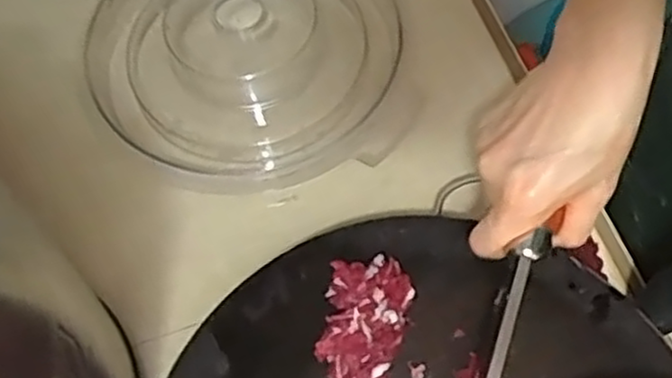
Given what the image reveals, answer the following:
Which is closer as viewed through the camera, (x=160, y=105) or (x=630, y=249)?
(x=630, y=249)

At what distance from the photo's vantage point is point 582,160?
0.356m

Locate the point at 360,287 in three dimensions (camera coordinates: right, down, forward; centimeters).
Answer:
(1.5, 6.0, 44.9)

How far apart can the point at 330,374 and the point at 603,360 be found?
16.6 centimetres

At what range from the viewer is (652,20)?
34.6cm

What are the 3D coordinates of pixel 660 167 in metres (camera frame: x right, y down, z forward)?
(0.209, -0.014, 0.451)

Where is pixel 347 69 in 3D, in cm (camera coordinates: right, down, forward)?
(0.9, -9.3, 55.8)

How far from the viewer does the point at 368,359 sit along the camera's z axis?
440 millimetres

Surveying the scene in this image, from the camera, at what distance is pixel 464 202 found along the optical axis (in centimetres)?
52.4

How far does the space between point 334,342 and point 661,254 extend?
22.9cm

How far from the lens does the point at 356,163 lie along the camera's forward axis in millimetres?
529

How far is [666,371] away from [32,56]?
0.544 meters

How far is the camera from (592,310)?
45.1cm

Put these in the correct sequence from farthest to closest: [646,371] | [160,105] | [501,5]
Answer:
[501,5] → [160,105] → [646,371]

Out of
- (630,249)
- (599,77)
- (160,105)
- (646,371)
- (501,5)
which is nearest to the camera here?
(599,77)

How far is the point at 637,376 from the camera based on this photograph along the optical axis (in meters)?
0.428

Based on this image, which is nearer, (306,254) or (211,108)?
(306,254)

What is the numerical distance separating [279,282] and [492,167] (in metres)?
0.168

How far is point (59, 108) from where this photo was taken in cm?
61.5

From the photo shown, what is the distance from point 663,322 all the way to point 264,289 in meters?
0.269

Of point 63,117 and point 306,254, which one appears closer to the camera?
point 306,254

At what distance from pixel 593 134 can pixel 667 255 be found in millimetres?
168

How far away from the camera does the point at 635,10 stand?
0.348 m
